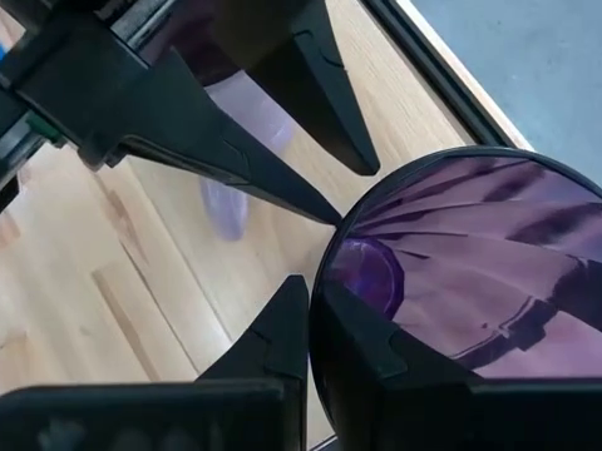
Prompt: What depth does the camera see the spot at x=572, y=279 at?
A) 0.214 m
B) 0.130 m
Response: B

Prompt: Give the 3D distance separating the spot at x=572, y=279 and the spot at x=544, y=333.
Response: 0.019 m

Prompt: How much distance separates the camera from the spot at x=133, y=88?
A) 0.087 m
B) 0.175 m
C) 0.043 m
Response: A

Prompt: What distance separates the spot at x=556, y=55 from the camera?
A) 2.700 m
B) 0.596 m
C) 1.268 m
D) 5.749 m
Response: C

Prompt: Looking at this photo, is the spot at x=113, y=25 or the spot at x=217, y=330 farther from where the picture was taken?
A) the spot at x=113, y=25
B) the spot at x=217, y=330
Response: B

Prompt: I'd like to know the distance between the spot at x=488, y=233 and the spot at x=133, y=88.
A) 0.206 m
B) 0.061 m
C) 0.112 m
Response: C

